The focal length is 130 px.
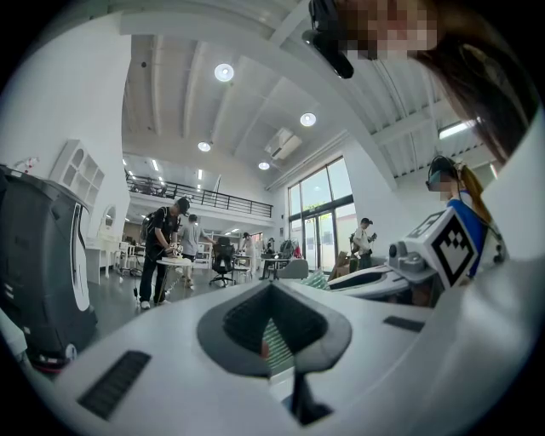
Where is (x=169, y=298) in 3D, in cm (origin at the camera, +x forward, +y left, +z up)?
(147.8, 154.3, -124.5)

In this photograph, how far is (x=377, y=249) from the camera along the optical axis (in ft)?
8.618

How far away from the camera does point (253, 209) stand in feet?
21.489

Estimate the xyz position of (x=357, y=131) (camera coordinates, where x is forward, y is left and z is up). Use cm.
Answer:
(128.8, -114.1, 113.3)

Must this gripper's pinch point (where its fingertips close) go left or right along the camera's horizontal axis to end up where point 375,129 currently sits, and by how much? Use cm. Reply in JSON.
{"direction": "right", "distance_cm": 158.8}

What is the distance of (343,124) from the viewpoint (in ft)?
4.050

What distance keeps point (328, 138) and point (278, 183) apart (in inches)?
128.31

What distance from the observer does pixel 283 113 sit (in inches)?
153.81

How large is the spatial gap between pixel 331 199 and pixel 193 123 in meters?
6.635

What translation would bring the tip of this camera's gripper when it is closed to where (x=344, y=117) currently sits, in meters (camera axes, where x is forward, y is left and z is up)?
(1.025, -0.862, 1.235)

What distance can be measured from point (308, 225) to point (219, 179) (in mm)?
4688

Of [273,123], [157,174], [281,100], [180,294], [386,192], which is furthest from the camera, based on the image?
[157,174]

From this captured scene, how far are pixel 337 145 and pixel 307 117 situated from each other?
1559 mm

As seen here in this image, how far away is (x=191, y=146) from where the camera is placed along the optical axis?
5093 mm

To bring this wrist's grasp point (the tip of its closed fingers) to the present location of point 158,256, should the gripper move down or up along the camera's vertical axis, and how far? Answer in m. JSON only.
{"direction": "down", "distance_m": 0.442}

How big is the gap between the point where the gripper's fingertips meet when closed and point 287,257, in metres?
2.318

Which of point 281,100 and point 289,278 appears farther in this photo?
point 281,100

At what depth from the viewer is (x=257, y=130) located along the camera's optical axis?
4.734 meters

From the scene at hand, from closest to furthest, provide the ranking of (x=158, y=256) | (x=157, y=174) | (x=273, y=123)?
(x=158, y=256), (x=273, y=123), (x=157, y=174)

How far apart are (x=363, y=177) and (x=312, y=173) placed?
2.465 meters

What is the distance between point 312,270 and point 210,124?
7.439 meters

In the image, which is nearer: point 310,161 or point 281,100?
point 281,100

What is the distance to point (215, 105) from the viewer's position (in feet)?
12.340

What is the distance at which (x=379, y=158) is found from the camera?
164.7 centimetres

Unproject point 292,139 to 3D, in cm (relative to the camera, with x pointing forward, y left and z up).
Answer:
(440.2, -86.7, 302.7)

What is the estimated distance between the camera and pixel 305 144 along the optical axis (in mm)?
5049

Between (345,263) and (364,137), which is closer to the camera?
(364,137)
